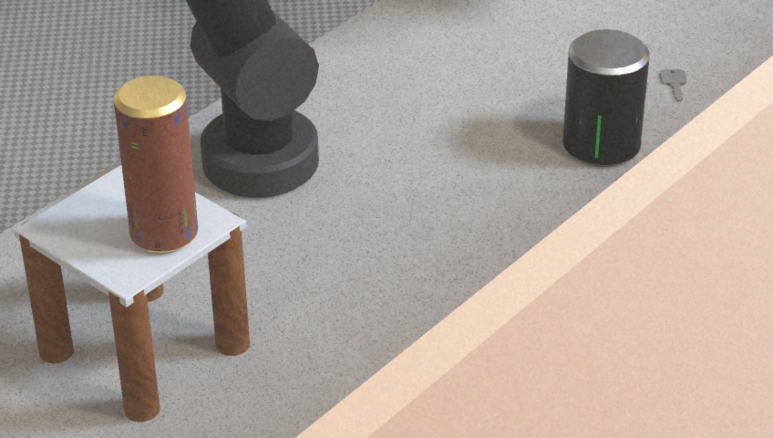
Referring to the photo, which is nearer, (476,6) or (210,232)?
(210,232)

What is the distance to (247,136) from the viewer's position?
1.648 m

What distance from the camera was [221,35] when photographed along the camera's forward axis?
157.0 cm

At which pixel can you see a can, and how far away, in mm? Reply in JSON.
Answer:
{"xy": [605, 97], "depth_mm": 1647}

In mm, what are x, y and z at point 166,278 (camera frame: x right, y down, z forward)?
(-168, 46, 1381)

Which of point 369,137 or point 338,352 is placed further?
point 369,137

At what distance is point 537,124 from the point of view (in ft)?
5.757

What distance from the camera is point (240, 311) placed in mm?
1472

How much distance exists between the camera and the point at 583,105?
166.2 centimetres

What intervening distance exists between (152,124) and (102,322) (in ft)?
0.899

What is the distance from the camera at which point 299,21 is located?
3.305m

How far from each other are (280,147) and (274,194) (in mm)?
44

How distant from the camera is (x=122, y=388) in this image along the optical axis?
142.3 cm

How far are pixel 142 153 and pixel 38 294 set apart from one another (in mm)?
184

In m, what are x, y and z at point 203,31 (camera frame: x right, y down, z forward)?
(-0.160, -0.164, 1.584)

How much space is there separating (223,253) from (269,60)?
0.227 meters

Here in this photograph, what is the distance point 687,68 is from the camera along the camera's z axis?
6.002 feet
